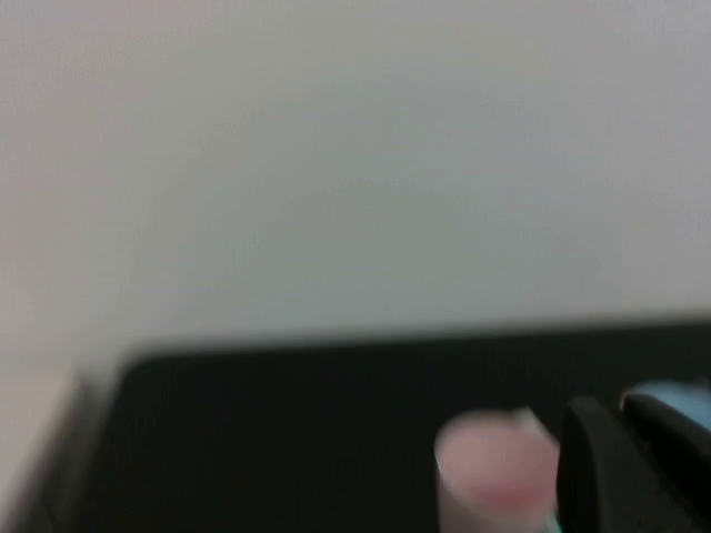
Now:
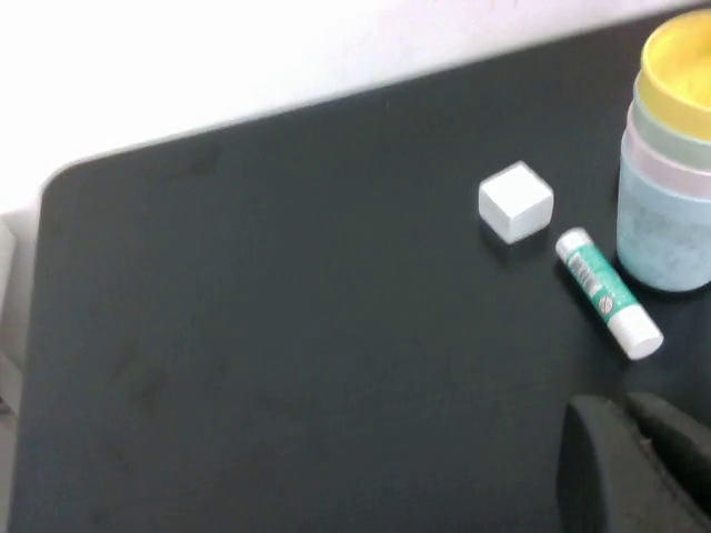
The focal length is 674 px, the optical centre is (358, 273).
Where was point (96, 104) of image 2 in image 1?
[188, 305]
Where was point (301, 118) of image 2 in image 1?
[352, 344]
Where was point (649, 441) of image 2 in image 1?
on the gripper
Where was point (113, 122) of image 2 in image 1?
[197, 321]
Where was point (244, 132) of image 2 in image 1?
[302, 348]
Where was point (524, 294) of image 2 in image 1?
out of view
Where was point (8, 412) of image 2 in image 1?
out of view
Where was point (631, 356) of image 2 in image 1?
out of view
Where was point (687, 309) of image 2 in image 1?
out of view
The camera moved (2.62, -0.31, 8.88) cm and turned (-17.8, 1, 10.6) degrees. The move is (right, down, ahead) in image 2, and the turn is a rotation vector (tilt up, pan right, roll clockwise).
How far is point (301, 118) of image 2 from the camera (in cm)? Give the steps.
Same point in image 1: (352, 344)
Lens distortion: small
Without the rotation = (352, 344) rotated by (17.8, -1, -10.6) degrees = (334, 135)
Shift in x = 334 - 301 = 33 px
Pixels from centre = 334 - 358 = -24 px
Depth = (focal length · move right - pixels from centre · move ahead) / shift = (674 · 2.62 - (-24) · 8.88) / 33 = (1765.88 - (-213.12)) / 33 = 1979 / 33 = 60.0 cm
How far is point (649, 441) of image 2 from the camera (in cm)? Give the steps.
Same point in image 1: it moves with the camera, so can't triangulate
Estimated depth ≈ 9.8 cm
